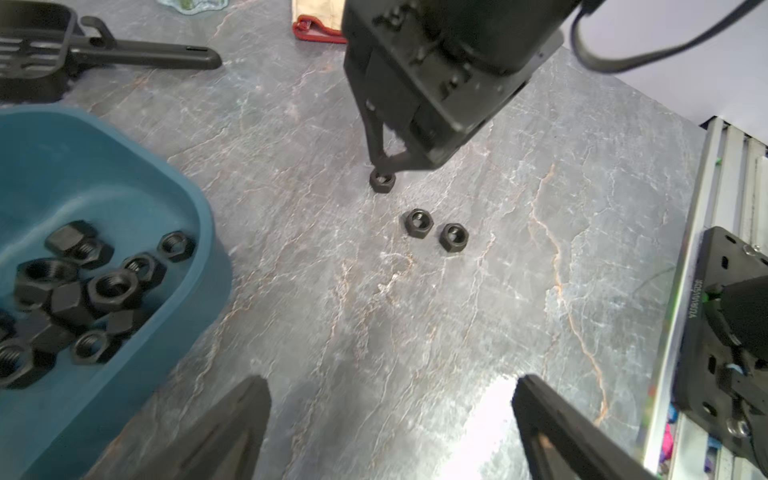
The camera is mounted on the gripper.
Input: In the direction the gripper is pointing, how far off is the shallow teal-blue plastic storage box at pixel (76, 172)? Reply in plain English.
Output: The gripper's remaining advance to be level with the shallow teal-blue plastic storage box at pixel (76, 172) is 12.3 cm.
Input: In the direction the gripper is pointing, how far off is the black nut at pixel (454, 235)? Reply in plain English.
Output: The gripper's remaining advance to be level with the black nut at pixel (454, 235) is 14.5 cm.
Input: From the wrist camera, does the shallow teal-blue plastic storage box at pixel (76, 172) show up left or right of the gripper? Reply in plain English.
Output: The lateral correction needed for the shallow teal-blue plastic storage box at pixel (76, 172) is to the left.
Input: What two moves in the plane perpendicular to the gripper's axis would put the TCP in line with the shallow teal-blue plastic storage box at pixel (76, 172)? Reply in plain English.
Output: The in-plane displacement from the gripper axis to the shallow teal-blue plastic storage box at pixel (76, 172) amounts to 21.6 cm to the left and 4.1 cm up.
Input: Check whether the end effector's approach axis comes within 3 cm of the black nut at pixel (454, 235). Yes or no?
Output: No
